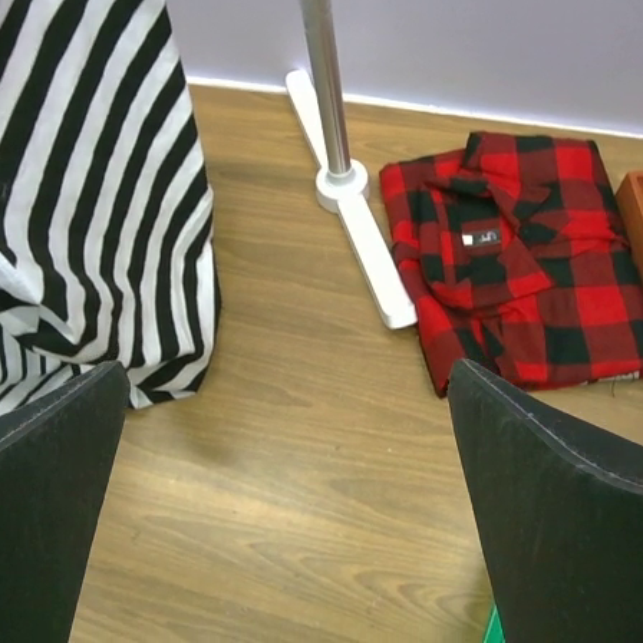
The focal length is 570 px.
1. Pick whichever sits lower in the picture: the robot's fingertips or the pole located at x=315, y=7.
the robot's fingertips
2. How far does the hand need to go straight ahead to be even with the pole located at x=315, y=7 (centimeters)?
36.1
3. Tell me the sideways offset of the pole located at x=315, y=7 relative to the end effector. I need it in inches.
0.6 right
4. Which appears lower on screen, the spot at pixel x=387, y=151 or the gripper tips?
the gripper tips
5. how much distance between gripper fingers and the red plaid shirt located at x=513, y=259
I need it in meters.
0.436
